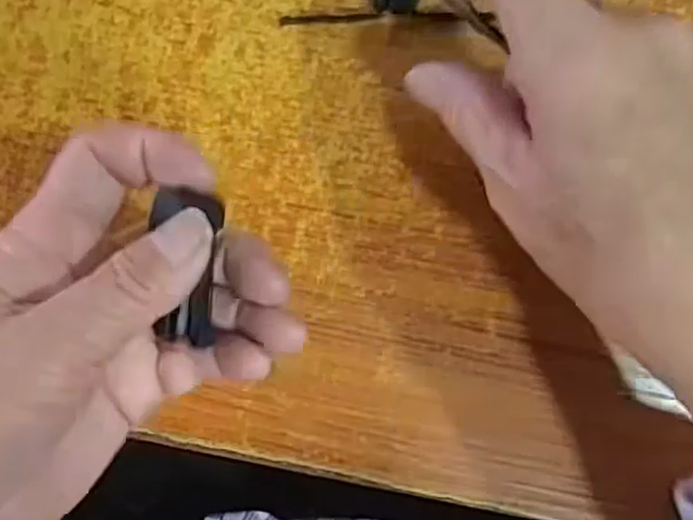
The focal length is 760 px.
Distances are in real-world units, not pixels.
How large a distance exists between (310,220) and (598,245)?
11.1 cm

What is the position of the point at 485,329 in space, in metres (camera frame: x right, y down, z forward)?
(0.052, 0.027, 0.294)

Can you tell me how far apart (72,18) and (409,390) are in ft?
0.62

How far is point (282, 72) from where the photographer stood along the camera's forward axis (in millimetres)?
289

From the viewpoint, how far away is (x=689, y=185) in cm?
20.7

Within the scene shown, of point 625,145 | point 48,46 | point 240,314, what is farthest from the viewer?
point 48,46

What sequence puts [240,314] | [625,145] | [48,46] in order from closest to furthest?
[625,145], [240,314], [48,46]

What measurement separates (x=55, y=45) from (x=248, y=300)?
0.13 m

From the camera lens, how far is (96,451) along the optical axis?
225 mm

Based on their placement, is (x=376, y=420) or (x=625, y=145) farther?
(x=376, y=420)

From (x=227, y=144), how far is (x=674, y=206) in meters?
0.15

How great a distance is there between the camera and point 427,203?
294 millimetres

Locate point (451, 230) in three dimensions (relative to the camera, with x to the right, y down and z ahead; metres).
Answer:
(0.039, -0.011, 0.294)

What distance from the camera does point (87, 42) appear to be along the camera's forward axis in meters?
0.28

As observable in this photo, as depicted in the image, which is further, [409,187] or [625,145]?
[409,187]

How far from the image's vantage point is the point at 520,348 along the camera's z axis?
0.968 feet

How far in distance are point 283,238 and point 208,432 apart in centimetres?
7.9

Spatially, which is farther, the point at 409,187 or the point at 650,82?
the point at 409,187

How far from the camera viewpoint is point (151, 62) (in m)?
0.28

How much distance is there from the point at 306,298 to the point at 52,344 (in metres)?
0.12

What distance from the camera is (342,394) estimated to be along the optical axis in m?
0.29

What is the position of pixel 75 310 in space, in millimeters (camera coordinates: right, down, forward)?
(-70, 13, 187)

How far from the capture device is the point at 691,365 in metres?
0.21
